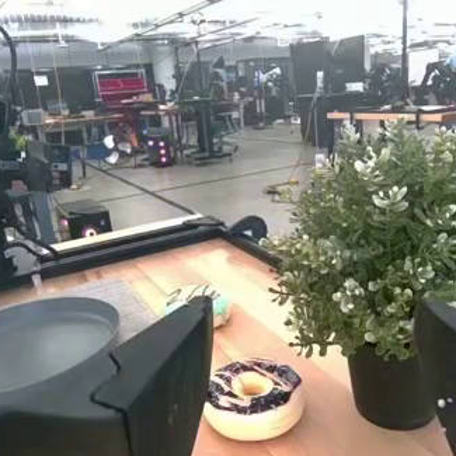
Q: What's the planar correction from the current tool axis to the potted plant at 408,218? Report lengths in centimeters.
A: Right 7.3 centimeters / down 2.1 centimeters.
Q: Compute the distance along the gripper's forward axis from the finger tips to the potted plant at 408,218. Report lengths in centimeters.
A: About 16.1 centimeters.
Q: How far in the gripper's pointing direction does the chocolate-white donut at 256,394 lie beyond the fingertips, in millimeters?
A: About 198 millimeters.
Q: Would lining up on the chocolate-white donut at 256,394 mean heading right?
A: No.
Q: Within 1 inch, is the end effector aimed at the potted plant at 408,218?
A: No.
